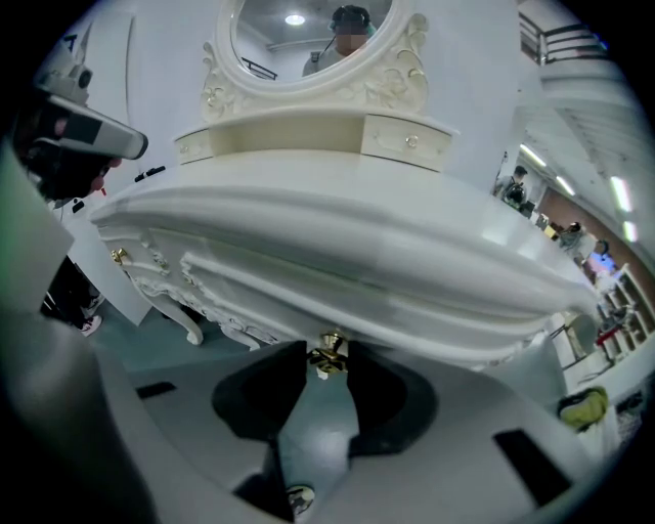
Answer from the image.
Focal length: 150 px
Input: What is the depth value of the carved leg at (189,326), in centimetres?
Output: about 53.4 cm
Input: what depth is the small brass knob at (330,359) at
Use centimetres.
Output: about 9.8 cm
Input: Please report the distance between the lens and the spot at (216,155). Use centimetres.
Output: about 31.1 cm
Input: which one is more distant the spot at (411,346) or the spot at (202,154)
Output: the spot at (202,154)
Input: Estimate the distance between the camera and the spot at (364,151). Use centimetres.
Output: about 25.5 cm
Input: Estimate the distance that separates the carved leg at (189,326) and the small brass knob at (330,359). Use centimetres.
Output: about 79.5 cm
